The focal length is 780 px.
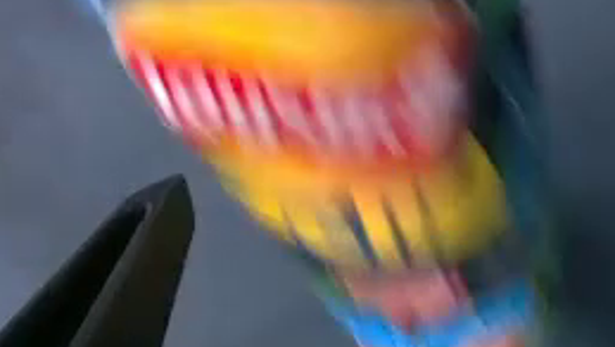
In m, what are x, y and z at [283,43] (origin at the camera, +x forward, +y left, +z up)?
(0.077, 0.002, 0.012)

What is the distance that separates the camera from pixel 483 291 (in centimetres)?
14.8

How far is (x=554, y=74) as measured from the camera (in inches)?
10.59

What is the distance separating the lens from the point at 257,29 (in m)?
0.076

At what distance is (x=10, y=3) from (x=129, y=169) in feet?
0.364

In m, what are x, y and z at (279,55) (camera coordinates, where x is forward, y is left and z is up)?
(0.078, 0.002, 0.011)

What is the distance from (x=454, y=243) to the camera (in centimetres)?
12.7

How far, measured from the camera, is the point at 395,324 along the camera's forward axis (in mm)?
156

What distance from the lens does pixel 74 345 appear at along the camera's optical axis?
88 millimetres

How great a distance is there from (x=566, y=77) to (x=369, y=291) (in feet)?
0.525

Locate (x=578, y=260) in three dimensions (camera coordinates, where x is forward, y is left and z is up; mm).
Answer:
(231, -83, -27)

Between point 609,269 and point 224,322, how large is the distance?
0.122 m

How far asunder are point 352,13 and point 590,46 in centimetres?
22.0

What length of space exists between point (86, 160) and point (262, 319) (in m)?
0.098

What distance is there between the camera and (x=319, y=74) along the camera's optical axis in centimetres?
8.0

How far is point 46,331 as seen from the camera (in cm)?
9.2

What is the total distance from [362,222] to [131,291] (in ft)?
0.103

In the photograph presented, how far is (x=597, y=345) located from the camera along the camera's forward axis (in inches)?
8.53
